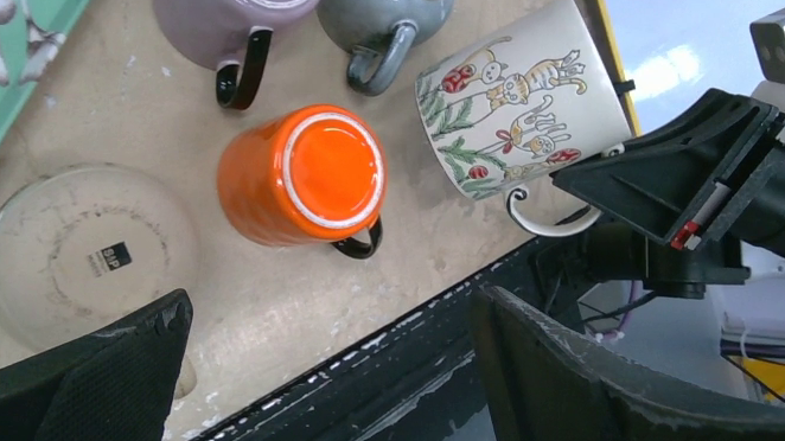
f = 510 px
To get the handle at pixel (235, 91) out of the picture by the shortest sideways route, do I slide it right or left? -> left
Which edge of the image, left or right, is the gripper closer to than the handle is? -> right
